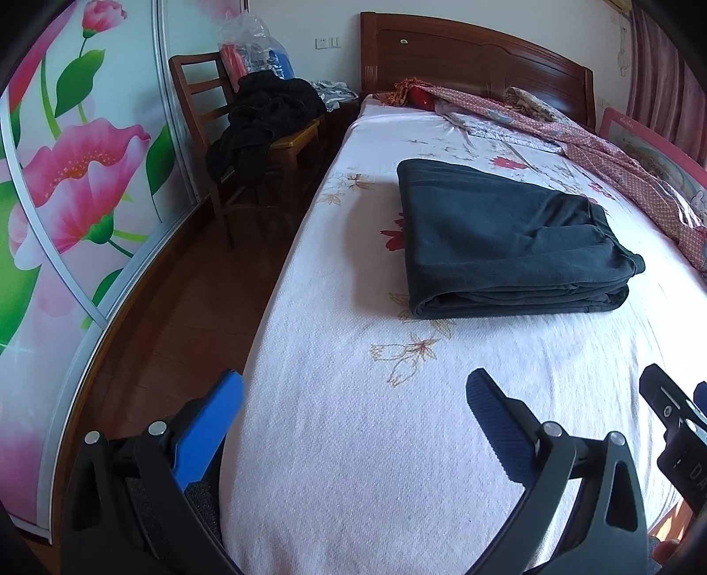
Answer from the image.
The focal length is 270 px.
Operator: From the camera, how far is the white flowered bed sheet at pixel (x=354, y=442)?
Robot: 15.1 cm
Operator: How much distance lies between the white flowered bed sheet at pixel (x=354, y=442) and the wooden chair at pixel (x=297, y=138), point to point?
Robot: 88.2 cm
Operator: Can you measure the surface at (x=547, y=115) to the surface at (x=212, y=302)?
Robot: 176.5 cm
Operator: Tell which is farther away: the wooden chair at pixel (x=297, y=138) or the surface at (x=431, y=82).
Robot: the surface at (x=431, y=82)
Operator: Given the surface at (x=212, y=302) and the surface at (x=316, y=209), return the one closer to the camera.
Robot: the surface at (x=316, y=209)
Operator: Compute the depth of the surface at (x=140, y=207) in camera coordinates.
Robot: 80.7 cm
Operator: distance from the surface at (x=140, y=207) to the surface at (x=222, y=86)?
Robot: 59.7 cm
